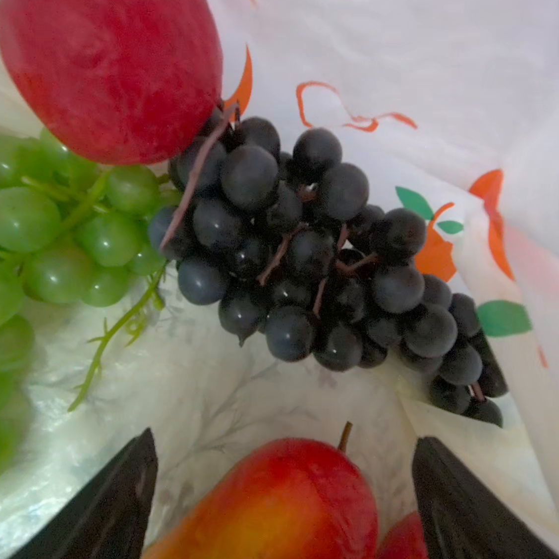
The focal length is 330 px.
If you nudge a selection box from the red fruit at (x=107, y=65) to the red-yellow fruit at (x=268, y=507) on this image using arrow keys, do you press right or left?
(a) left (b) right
b
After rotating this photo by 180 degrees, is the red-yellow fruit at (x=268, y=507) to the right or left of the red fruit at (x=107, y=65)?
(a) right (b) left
b
